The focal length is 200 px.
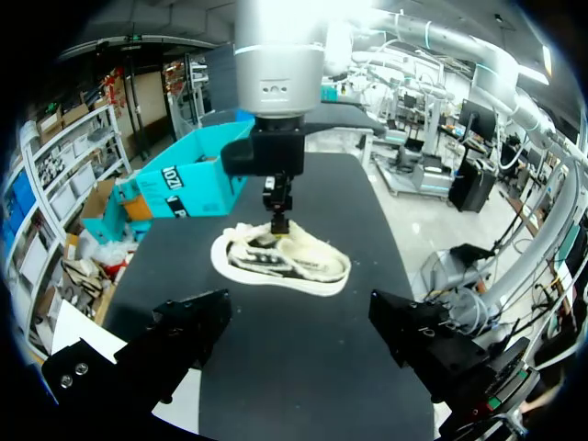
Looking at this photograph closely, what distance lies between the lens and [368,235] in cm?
42.7

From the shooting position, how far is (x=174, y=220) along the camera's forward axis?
48.2 centimetres

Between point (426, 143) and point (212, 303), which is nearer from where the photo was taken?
point (212, 303)

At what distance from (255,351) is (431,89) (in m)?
2.087

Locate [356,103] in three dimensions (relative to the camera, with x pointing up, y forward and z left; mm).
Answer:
(1816, 2381, -840)

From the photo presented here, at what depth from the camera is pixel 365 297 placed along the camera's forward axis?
0.317 meters

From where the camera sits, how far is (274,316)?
0.975 ft

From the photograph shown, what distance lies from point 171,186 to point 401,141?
3362mm

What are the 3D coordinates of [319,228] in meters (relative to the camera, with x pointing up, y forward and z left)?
(-0.006, 0.448, -0.046)

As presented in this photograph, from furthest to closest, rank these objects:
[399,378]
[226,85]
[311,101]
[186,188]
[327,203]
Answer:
[226,85]
[327,203]
[186,188]
[399,378]
[311,101]

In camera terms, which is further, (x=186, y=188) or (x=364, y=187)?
(x=364, y=187)

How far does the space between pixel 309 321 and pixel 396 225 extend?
144.1 centimetres

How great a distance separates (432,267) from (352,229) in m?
0.814

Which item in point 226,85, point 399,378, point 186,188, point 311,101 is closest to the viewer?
point 311,101

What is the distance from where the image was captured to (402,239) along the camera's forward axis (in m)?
1.363

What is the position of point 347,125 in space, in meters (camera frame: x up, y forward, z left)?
(0.709, 1.213, -0.342)

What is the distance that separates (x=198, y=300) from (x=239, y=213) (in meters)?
0.434

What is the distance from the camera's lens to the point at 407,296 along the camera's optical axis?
1.015 ft

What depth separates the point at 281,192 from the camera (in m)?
0.247

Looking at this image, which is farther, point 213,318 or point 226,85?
point 226,85

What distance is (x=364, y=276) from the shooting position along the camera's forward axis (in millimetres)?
350

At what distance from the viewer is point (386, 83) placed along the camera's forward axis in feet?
5.068

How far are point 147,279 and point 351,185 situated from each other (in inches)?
24.65
